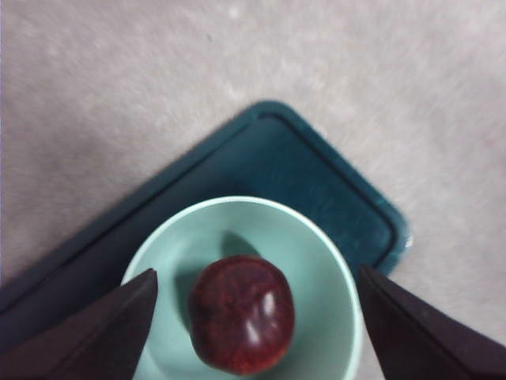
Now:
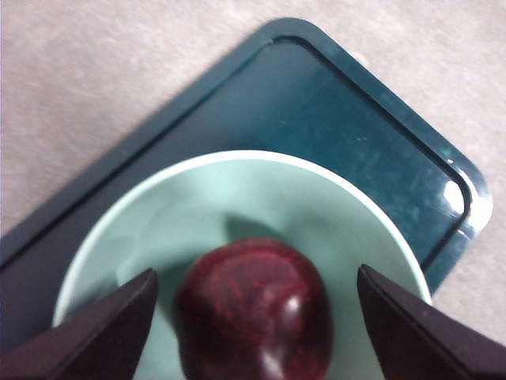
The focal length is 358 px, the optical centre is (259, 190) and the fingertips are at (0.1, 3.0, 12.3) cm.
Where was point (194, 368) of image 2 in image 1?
[204, 334]
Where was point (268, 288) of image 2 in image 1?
[254, 284]
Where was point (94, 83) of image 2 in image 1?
[128, 138]
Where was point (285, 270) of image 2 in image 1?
[266, 274]
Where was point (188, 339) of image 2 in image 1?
[200, 317]
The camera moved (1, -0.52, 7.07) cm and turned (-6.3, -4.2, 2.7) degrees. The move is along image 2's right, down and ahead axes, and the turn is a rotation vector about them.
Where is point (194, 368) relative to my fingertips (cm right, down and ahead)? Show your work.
Match in image 1: (204, 334)
Lens distortion: small
Without the rotation = (204, 334) rotated by (6.3, 4.2, -2.7) degrees = (238, 291)
Parallax in y = 291 - 368 = -77 px
Pixels from centre = 291 - 190 = 101 px
Depth = (focal length * move down - pixels from centre * move ahead) / parallax = (358 * (-0.52) - 101 * 7.07) / (-77) = (-186.16 - 714.07) / (-77) = -900.23 / (-77) = 11.7 cm
Right of the camera = (x - centre x) * depth / focal length = (194 - 259) * 11.7 / 358 = -2.1 cm
Down from the camera = (y - centre y) * depth / focal length = (368 - 190) * 11.7 / 358 = 5.8 cm
Offset = (right, down, depth) - fingertips = (-2.1, 5.8, 11.7) - (0.1, 3.0, 12.3) = (-2.2, 2.8, -0.6) cm
Would the fingertips close on that exact spot? no
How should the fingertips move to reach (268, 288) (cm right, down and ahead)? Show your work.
Match in image 1: (254, 284)
Lens distortion: small
Without the rotation = (254, 284) rotated by (6.3, 4.2, -2.7) degrees = (284, 243)
Parallax in y = 243 - 288 = -45 px
Pixels from centre = 243 - 190 = 53 px
Depth = (focal length * move down - pixels from centre * move ahead) / parallax = (358 * (-0.52) - 53 * 7.07) / (-45) = (-186.16 - 374.71) / (-45) = -560.87 / (-45) = 12.5 cm
Right of the camera = (x - centre x) * depth / focal length = (268 - 259) * 12.5 / 358 = 0.3 cm
Down from the camera = (y - centre y) * depth / focal length = (288 - 190) * 12.5 / 358 = 3.4 cm
Offset = (right, down, depth) - fingertips = (0.3, 3.4, 12.5) - (0.1, 3.0, 12.3) = (0.2, 0.4, 0.2) cm
Would the fingertips close on that exact spot? yes
